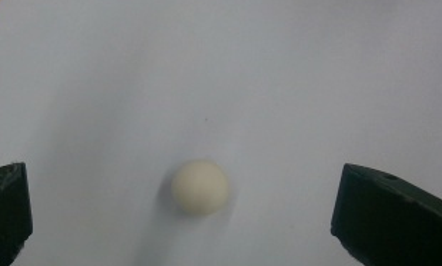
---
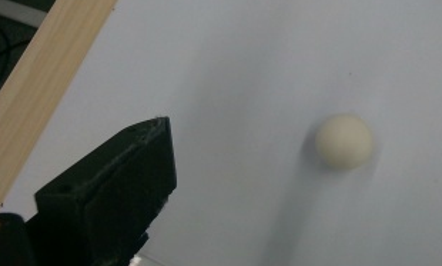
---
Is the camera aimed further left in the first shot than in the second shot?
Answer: No
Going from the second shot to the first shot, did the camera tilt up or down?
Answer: Up
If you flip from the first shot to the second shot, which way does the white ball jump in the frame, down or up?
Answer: Up
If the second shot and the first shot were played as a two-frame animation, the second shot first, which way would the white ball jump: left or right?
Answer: Left
